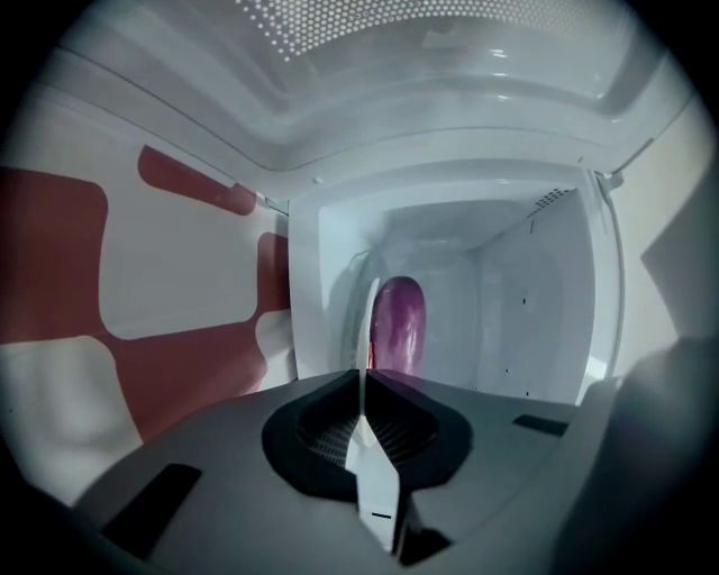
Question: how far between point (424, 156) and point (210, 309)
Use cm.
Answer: 13.5

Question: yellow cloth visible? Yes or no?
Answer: No

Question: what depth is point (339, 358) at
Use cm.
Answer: 11.9

